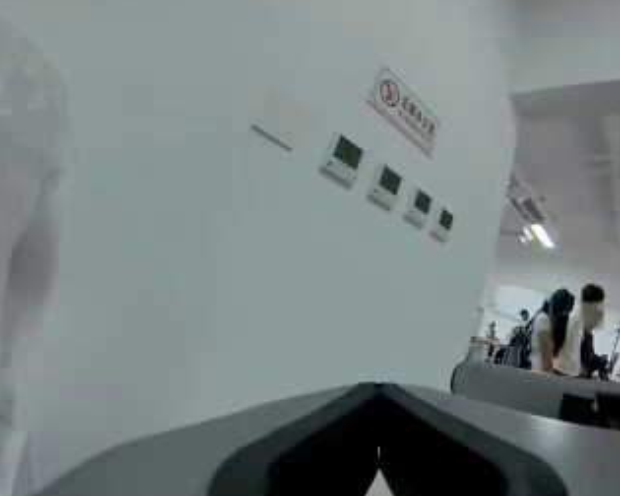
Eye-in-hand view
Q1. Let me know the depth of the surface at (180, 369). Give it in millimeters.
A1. About 490 mm.

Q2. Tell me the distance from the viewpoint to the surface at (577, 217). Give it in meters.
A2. Looks like 3.787 m.

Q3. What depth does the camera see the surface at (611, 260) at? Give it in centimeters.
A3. The camera is 366.5 cm from the surface at (611, 260).

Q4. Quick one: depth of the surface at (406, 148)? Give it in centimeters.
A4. 70.1 cm or so.

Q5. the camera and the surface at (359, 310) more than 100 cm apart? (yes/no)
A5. No.

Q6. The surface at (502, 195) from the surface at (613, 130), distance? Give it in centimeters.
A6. 279.7 cm or so.

